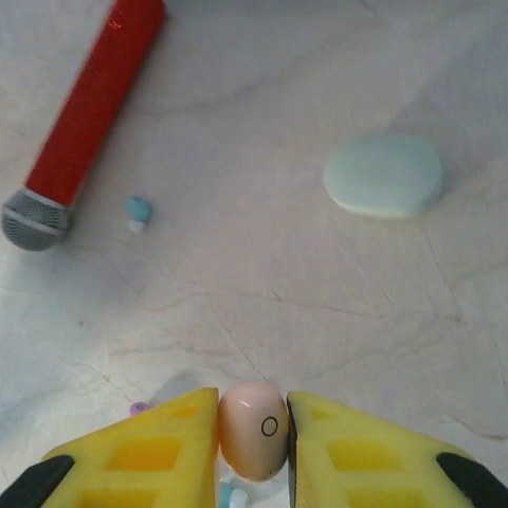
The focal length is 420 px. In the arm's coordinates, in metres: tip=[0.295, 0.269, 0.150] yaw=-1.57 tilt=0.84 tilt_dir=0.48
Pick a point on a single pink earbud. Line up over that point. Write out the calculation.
Single pink earbud: pixel (253, 423)
Going straight down, the gripper lands at: (254, 412)
Gap right in the image ≈ 0.005 m
Gap up in the image ≈ -0.002 m
Image right, in the arm's axes = (cos(yaw), sin(yaw)) = (cos(-1.57), sin(-1.57)) = (0.001, -1.000)
Image up, in the arm's axes = (-sin(yaw), cos(yaw)) = (1.000, 0.001)
Move = gap right × image right + gap up × image up = 0.005 × (0.001, -1.000) + (-0.002) × (1.000, 0.001) = (-0.002, -0.005) m
Goal = tip + move = (0.295, 0.269) + (-0.002, -0.005) = (0.293, 0.264) m
Distance to move = √((-0.002)² + (-0.005)²) = 0.005 m
Lined up before moving (within 0.02 m)? 0.005 < 0.02, so yes
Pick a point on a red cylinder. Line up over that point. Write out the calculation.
Red cylinder: pixel (89, 111)
Going straight down, the gripper lands at: (254, 412)
Gap right in the image ≈ -0.201 m
Gap up in the image ≈ 0.208 m
Image right, in the arm's axes = (cos(yaw), sin(yaw)) = (cos(-1.57), sin(-1.57)) = (0.001, -1.000)
Image up, in the arm's axes = (-sin(yaw), cos(yaw)) = (1.000, 0.001)
Move = gap right × image right + gap up × image up = -0.201 × (0.001, -1.000) + 0.208 × (1.000, 0.001) = (0.208, 0.201) m
Goal = tip + move = (0.295, 0.269) + (0.208, 0.201) = (0.503, 0.470) m
Distance to move = √(0.208² + 0.201²) = 0.289 m
Lined up before moving (within 0.02 m)? 0.289 ≥ 0.02, so no
